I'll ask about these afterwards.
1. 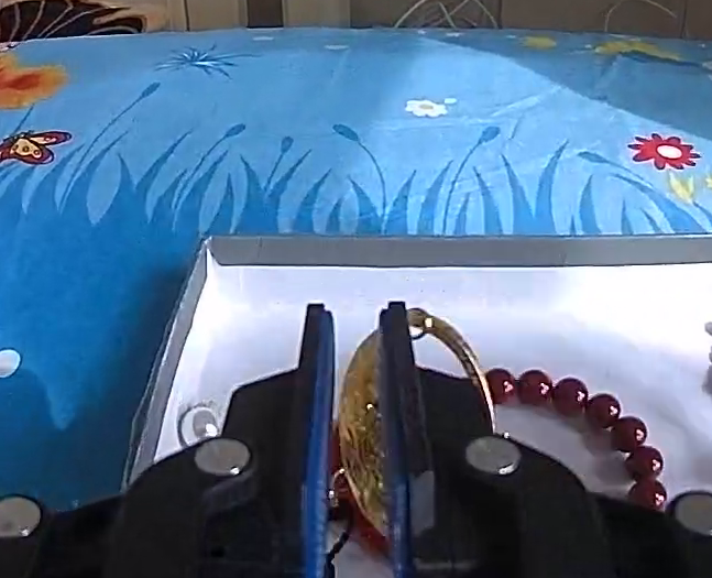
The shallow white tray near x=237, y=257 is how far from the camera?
Estimated at 23.4 cm.
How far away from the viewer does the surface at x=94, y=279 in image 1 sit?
25.9 cm.
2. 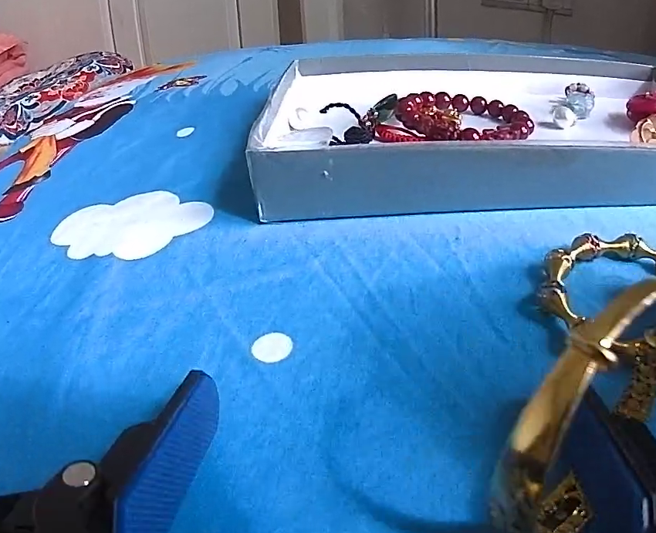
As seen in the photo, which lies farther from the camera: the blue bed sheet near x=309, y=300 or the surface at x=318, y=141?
It would be the surface at x=318, y=141.
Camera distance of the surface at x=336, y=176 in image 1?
Somewhere near 30.8 cm.
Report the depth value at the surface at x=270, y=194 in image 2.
19.2 cm from the camera.
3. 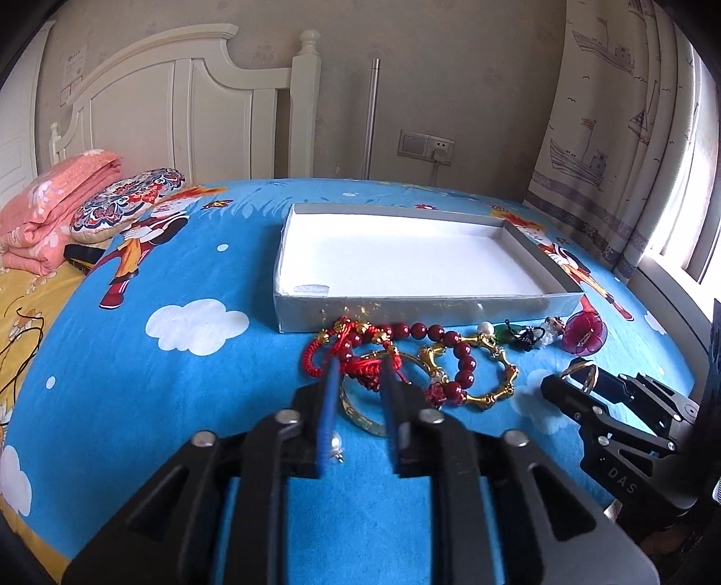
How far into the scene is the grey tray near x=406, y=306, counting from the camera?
It's roughly 18.5 cm from the lens.
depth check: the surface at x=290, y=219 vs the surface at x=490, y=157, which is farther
the surface at x=490, y=157
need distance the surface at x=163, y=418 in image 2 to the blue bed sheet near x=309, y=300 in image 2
About 7.6 cm, straight-line.
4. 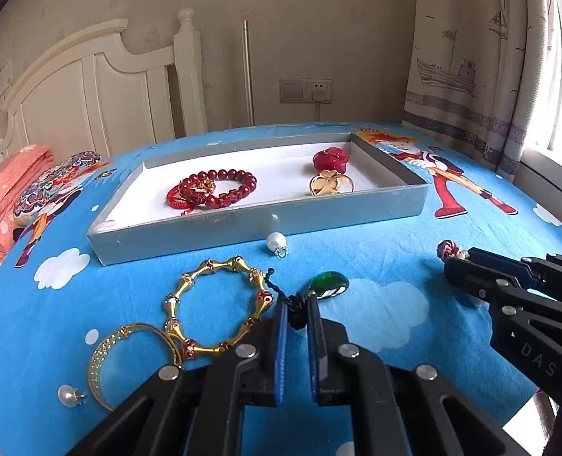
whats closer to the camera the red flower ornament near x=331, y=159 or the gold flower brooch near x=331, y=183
The gold flower brooch is nearer the lens.
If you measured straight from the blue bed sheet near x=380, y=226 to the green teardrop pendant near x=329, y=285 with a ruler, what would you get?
roughly 8.5 cm
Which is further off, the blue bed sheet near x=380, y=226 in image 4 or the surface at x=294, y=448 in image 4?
I think the blue bed sheet near x=380, y=226 in image 4.
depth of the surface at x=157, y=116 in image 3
Its depth is about 63.4 cm.
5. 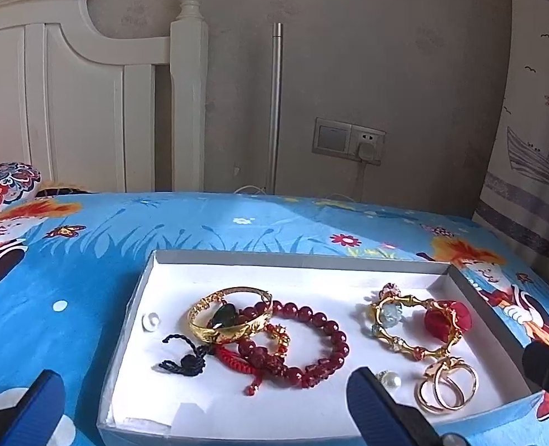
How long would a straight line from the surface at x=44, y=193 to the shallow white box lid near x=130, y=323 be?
roughly 72.4 cm
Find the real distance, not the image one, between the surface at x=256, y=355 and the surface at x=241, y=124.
Roughly 69.8 cm.
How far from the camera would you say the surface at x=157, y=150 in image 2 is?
I'd estimate 28.7 cm.
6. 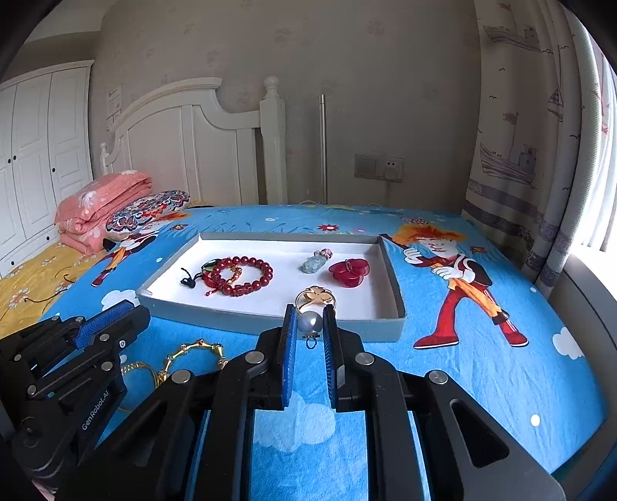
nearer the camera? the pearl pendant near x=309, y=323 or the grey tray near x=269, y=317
The pearl pendant is closest.
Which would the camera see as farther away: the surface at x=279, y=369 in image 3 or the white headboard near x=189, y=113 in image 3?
The white headboard near x=189, y=113 in image 3 is deeper.
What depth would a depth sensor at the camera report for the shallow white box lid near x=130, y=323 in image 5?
It's roughly 18.6 cm from the lens.
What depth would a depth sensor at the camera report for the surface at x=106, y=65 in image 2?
Looks like 67.3 cm.
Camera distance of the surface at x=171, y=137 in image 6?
It's 92.9 cm away.
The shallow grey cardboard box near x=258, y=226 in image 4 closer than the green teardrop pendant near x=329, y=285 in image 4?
no
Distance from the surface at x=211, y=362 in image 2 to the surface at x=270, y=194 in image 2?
~7.9 cm
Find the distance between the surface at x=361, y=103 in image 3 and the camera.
The depth is 69.3 cm.
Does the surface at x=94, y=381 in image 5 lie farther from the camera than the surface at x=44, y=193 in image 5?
no
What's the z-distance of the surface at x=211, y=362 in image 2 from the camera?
About 14.0 cm.
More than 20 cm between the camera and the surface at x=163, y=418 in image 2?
no
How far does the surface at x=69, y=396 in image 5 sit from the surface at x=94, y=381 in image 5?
About 2.0 cm, straight-line.
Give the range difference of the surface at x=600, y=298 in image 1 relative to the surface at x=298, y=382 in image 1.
It's 13.1 cm farther away.
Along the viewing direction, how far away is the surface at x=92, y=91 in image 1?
Approximately 34.6 cm.
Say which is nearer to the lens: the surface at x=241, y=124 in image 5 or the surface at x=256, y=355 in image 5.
That's the surface at x=256, y=355 in image 5.
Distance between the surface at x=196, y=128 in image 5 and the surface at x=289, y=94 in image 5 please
~23.5 cm
